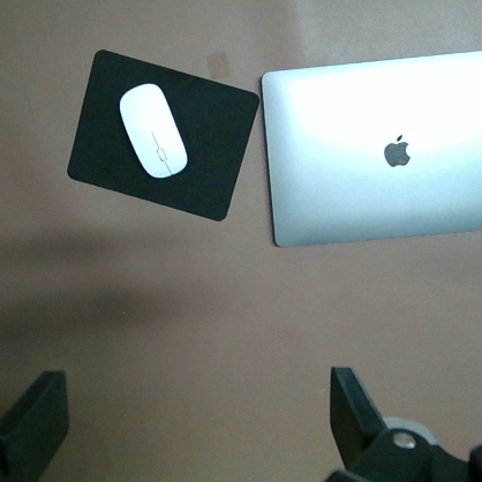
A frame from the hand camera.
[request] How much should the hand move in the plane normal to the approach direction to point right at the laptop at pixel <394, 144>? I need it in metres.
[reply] 0.206 right; 0.108 up
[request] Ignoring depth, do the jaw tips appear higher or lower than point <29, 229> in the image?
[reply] lower
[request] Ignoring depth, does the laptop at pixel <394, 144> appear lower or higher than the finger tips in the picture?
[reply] higher
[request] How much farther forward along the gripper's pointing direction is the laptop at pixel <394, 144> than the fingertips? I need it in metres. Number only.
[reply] 0.378
